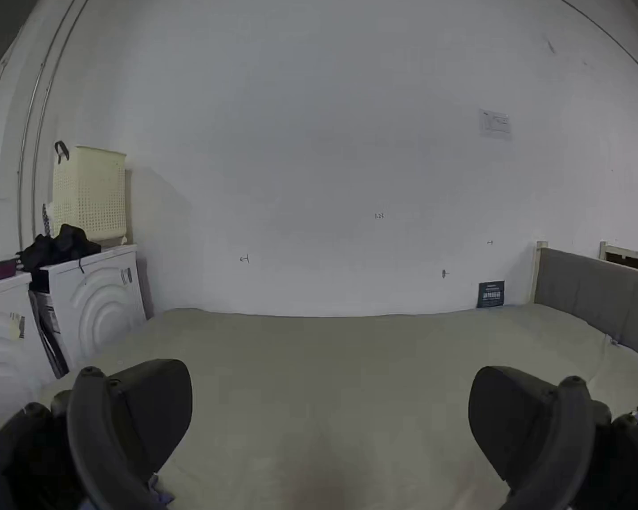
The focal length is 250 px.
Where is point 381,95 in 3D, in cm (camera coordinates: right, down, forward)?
(28.9, -76.2, 102.0)

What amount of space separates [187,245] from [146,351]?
604 millimetres

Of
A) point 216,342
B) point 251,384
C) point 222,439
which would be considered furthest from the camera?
point 216,342

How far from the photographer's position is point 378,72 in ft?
3.275

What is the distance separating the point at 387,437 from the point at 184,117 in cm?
153.6

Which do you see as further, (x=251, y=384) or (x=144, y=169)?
(x=144, y=169)

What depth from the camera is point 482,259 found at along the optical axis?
1.125 m

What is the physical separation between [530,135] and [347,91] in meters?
1.077

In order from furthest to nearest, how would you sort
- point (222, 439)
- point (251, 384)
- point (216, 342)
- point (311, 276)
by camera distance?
point (311, 276) → point (216, 342) → point (251, 384) → point (222, 439)

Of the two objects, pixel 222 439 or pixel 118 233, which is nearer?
pixel 222 439

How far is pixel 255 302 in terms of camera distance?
122.0 centimetres

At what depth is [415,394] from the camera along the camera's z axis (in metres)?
0.571

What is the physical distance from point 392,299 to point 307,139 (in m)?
0.859

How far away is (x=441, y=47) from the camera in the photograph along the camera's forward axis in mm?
942

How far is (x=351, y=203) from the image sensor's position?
111.6 centimetres

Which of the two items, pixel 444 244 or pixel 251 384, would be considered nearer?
pixel 251 384

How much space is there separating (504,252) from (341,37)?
142.8cm

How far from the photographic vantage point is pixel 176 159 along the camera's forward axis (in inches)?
44.10

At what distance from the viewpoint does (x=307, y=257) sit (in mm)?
1167

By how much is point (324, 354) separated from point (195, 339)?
50.4 centimetres

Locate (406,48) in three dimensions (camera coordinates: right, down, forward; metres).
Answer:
(0.436, -1.066, 0.961)

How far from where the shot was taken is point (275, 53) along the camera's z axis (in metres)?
1.003

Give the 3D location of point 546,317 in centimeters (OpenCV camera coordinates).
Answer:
(105.2, 30.4, 83.7)
